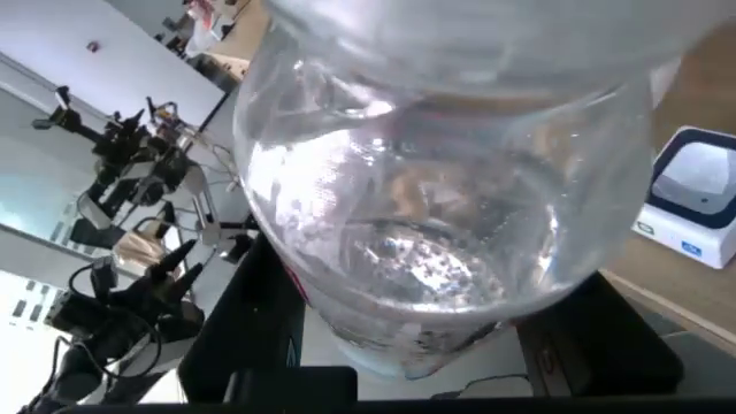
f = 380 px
Along the camera's viewing axis, the point at (711,224) is 348 mm out.
Going straight from the point at (713,208) to the point at (646,255) covers 87 mm.
The range from the camera to the scanner seen at (694,196) is 372 mm.
In camera coordinates, the point at (646,255) has a depth of 422 mm.
